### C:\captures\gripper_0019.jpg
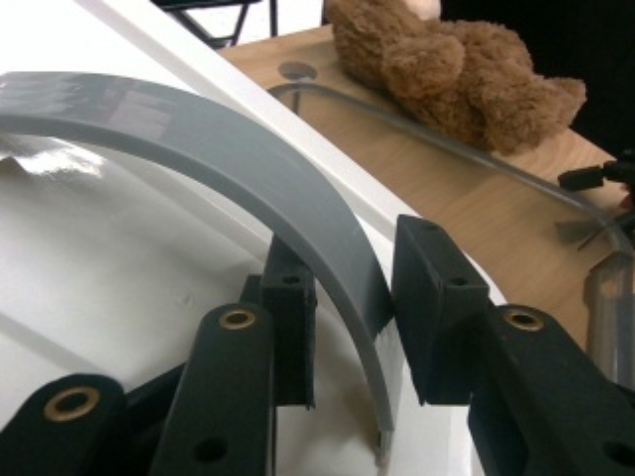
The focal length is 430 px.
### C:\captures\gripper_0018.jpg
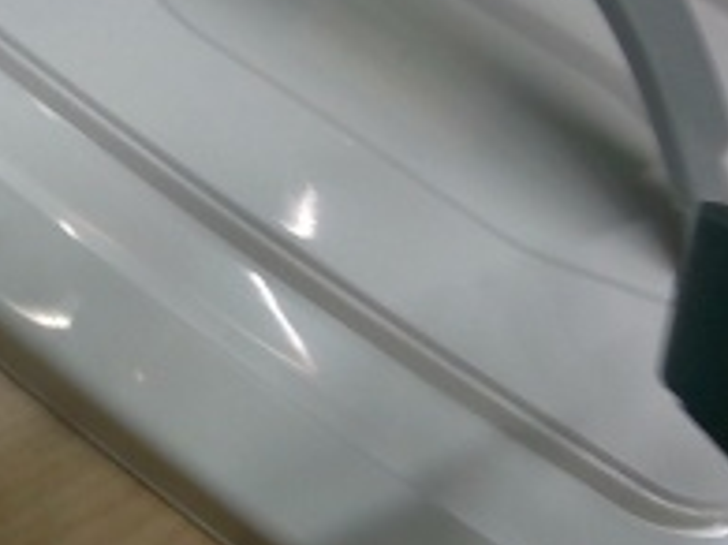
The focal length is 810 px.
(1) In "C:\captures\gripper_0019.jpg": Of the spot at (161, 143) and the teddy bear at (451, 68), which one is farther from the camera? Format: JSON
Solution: {"estimate": "teddy bear at (451, 68)"}
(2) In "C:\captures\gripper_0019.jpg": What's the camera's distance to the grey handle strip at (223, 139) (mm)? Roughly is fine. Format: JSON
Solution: {"estimate_mm": 83}
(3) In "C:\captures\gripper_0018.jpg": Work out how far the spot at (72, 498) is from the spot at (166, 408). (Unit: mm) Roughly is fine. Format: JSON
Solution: {"estimate_mm": 19}
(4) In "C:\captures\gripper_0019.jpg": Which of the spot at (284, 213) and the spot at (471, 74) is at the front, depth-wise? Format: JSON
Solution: {"estimate": "spot at (284, 213)"}
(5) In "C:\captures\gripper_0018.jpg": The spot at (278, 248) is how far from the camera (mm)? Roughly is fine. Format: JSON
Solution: {"estimate_mm": 141}
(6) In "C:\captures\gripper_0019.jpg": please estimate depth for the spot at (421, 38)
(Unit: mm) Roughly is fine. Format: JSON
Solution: {"estimate_mm": 441}
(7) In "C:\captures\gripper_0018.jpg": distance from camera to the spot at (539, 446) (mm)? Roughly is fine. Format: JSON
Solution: {"estimate_mm": 140}
